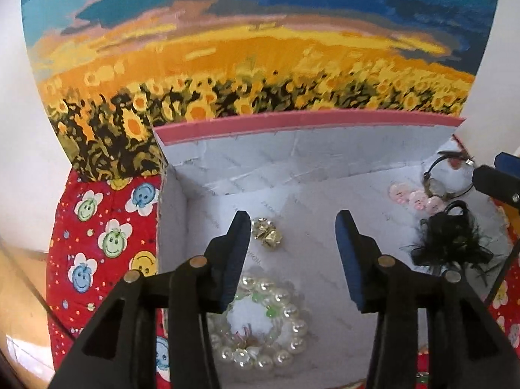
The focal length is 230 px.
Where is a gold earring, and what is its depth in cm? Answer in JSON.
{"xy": [266, 232], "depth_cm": 17.7}
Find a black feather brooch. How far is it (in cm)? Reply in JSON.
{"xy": [452, 245], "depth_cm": 14.3}
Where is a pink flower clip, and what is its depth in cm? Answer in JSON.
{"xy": [418, 198], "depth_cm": 21.3}
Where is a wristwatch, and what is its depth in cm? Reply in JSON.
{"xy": [445, 177], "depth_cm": 22.4}
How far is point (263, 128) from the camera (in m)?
0.147
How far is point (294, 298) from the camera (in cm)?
14.6
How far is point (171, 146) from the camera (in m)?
0.135
